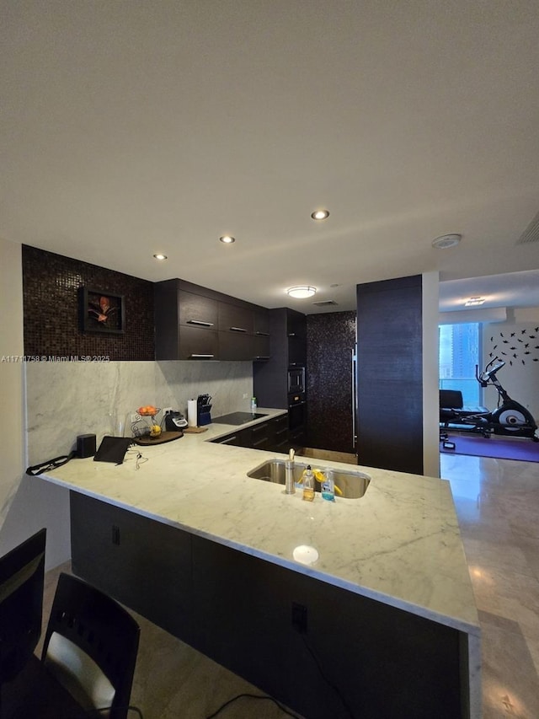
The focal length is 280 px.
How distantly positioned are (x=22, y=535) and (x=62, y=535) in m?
0.29

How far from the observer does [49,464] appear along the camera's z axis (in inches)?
76.4

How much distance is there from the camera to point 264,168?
3.92 ft

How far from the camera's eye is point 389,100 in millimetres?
884

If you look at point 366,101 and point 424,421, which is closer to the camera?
point 366,101

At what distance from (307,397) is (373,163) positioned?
3760 mm

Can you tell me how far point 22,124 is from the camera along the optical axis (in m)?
0.96

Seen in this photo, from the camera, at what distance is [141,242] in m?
1.90

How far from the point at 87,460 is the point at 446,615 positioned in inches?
87.5

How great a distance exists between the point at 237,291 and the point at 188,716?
3.07m

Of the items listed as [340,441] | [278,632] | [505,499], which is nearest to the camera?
[278,632]

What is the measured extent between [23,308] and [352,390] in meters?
3.74

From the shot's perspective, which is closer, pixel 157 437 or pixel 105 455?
pixel 105 455

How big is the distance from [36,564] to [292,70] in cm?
188

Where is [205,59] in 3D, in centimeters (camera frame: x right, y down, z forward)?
(-18, -83, 77)

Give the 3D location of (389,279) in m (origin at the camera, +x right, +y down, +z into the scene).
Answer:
(1.21, -0.81, 2.80)

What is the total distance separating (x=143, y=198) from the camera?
141 cm

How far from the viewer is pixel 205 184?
130 centimetres

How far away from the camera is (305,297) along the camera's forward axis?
3402 millimetres

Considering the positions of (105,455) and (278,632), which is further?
(105,455)

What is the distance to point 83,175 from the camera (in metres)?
1.22

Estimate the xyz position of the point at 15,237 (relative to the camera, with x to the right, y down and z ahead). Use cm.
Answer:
(-164, -79, 178)

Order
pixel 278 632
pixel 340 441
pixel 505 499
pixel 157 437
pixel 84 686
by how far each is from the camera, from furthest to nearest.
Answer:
pixel 340 441 > pixel 505 499 > pixel 157 437 > pixel 278 632 > pixel 84 686
